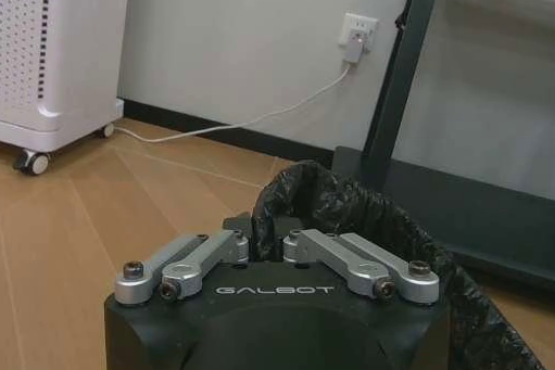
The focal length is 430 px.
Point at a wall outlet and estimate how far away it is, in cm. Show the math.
Location: (360, 26)
Endpoints: (342, 28), (372, 36)
Apparent span = √((372 - 342)² + (36 - 28)²) = 31 px
True span ≈ 8.0 cm
Distance = focal length · true span / apparent span = 430 · 8.0 / 31 = 111.0 cm
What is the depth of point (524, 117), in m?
1.085
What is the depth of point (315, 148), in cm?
122.0
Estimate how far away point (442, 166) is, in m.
1.164
